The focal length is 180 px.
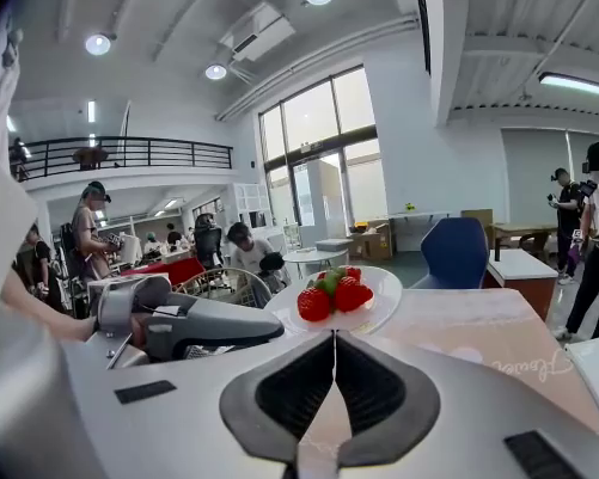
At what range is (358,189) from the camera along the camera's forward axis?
3.830 metres

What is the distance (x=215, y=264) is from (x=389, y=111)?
408.8 cm

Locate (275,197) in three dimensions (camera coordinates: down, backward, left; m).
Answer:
(-1.196, -5.178, 0.701)

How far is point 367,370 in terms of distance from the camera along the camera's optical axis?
6.8 cm

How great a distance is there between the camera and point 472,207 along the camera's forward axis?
2.242m

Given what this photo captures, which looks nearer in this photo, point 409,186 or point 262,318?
point 262,318

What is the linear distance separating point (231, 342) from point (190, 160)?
594.2 centimetres

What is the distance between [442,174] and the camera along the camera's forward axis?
248.3 centimetres

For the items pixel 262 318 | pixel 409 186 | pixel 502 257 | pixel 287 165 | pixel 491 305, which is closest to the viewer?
pixel 262 318

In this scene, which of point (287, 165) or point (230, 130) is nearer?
point (287, 165)

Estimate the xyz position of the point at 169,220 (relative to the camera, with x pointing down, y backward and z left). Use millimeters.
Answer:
(-657, -5815, 4554)

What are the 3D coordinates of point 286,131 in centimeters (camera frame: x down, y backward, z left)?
(-300.8, -470.5, 45.1)

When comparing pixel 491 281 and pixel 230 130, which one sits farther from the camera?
pixel 230 130

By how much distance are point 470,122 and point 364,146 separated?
2207 millimetres

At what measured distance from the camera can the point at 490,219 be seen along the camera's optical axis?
2.079m

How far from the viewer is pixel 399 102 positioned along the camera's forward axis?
2.645 metres

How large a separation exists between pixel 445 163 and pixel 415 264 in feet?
6.378

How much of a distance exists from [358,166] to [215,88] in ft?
17.858

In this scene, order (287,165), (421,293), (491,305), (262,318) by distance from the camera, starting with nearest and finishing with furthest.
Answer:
(262,318)
(491,305)
(421,293)
(287,165)

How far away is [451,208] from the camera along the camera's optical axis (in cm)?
248.8

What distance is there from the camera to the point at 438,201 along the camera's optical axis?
2.613 m

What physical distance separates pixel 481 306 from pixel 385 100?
4062mm

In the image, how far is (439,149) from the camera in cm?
243.1
